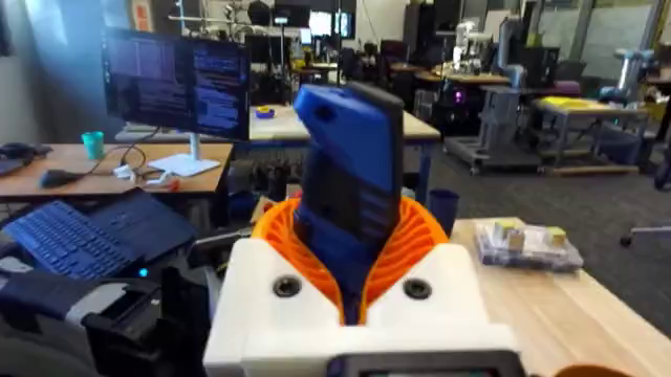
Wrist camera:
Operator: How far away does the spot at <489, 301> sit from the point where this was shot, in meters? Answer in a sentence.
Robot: The spot at <489, 301> is at a depth of 0.688 m.
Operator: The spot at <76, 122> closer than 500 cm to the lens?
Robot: yep
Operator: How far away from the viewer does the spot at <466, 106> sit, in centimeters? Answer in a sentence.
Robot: The spot at <466, 106> sits 475.3 cm from the camera.
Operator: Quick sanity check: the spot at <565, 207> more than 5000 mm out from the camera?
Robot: nope
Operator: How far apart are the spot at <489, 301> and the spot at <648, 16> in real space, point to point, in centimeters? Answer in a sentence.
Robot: The spot at <648, 16> lies at a distance from the spot at <489, 301> of about 536.1 cm.
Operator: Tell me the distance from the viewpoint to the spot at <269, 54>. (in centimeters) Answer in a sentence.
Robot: Looking through the camera, the spot at <269, 54> is about 395.2 cm away.
